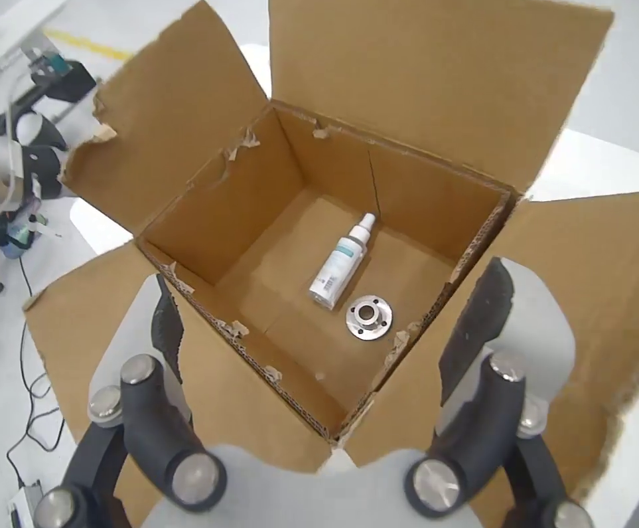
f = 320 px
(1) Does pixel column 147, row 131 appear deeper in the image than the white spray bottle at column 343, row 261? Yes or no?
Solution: No
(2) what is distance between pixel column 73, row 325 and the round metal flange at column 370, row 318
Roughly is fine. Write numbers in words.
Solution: Thirty centimetres
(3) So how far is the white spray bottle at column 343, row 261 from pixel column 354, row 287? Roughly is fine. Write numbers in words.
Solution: Four centimetres
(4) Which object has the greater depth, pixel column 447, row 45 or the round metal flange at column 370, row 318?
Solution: The round metal flange at column 370, row 318
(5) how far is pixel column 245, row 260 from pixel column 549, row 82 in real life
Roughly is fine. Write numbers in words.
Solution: Forty-one centimetres
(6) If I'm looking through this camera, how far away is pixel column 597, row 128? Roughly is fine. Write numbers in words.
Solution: One hundred seven centimetres
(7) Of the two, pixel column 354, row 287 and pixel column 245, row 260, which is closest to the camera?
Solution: Pixel column 354, row 287
